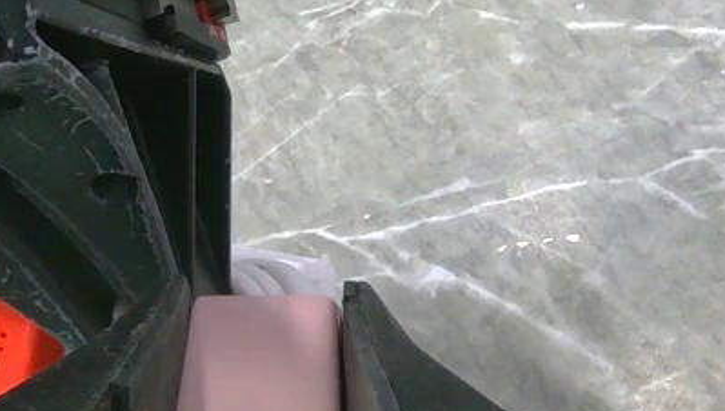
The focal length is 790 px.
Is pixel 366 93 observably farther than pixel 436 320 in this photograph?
Yes

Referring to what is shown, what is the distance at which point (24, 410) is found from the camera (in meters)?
0.081

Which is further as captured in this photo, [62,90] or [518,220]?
[518,220]

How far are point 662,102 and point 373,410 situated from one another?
284 millimetres

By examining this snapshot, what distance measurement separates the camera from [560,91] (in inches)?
14.07

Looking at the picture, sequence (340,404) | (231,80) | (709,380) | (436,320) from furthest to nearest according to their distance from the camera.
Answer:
(231,80) > (436,320) > (709,380) > (340,404)

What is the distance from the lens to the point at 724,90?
328 millimetres

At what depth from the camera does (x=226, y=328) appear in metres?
0.134

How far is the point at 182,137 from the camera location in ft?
0.521

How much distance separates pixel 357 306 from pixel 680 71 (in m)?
0.260

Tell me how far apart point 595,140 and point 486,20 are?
0.086m

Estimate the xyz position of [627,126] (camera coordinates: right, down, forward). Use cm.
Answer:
(11.0, -3.3, 33.9)

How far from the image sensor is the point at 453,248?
1.155 feet

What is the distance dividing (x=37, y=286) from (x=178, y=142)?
39 millimetres

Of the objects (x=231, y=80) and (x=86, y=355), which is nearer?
(x=86, y=355)

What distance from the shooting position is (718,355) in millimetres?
295

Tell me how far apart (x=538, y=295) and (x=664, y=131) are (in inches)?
3.31

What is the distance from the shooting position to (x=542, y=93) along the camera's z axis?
36.1 cm

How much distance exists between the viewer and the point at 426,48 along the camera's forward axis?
1.300ft

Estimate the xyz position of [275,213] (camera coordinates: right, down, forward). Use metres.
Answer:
(-0.045, 0.004, 0.398)

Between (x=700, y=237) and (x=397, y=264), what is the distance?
12.4 cm

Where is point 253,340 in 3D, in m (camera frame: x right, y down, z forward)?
(-0.019, 0.023, 0.133)

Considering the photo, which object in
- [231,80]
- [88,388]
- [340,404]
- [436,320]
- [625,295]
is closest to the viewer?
[88,388]
